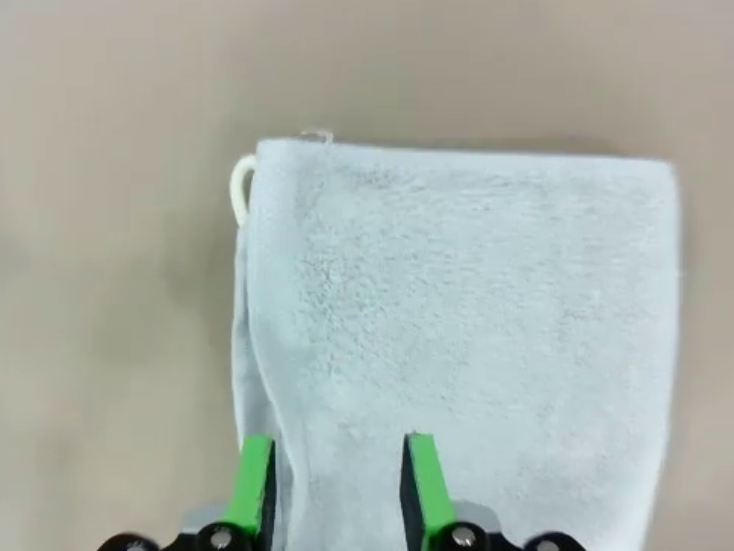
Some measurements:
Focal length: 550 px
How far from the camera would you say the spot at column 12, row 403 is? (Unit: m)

0.195

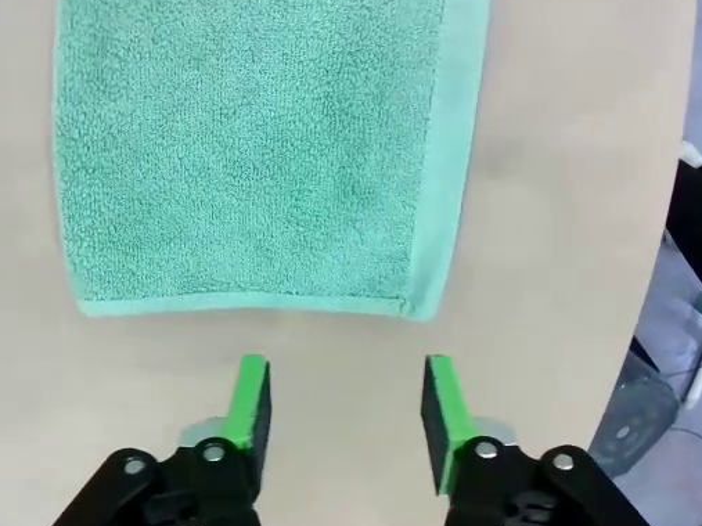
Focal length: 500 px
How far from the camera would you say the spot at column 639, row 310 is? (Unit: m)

0.247

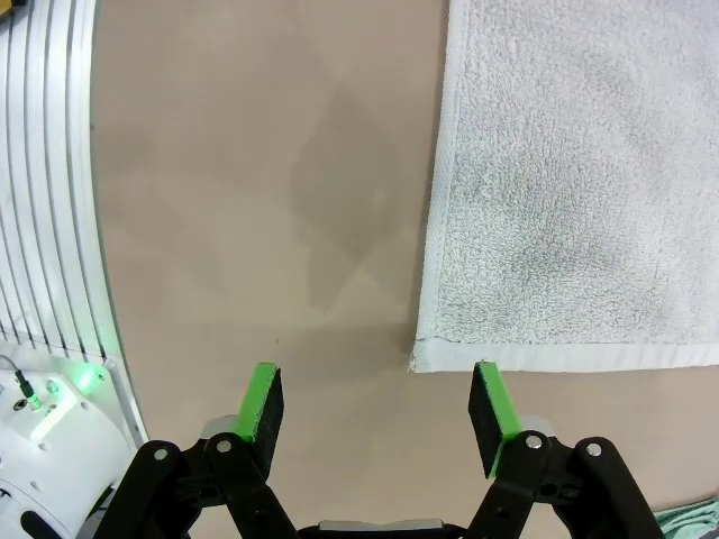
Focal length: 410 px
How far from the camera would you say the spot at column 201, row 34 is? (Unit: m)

0.128

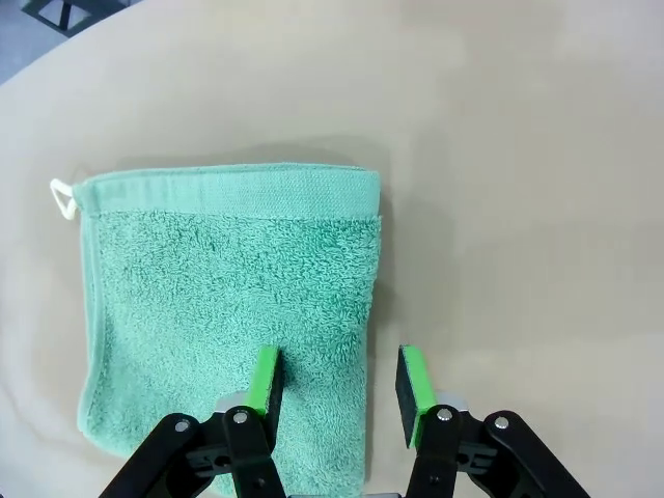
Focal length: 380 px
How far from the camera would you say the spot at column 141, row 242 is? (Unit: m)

0.165

